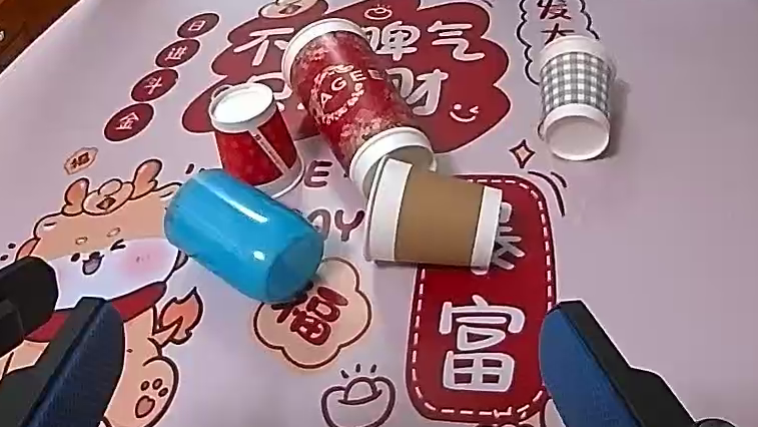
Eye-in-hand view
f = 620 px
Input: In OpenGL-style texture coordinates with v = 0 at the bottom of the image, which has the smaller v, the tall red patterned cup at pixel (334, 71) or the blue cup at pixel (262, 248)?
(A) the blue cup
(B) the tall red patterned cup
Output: (A) the blue cup
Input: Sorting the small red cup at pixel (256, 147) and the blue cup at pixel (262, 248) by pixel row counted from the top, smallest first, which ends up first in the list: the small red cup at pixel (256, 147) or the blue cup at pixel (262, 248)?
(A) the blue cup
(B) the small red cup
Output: (B) the small red cup
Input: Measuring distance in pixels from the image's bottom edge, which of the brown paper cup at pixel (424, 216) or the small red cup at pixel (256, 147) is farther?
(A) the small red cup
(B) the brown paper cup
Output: (A) the small red cup
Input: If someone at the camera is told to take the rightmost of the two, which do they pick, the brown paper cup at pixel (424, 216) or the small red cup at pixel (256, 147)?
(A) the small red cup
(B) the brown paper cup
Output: (B) the brown paper cup
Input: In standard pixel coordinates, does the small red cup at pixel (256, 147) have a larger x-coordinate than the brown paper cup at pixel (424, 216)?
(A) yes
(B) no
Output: (B) no
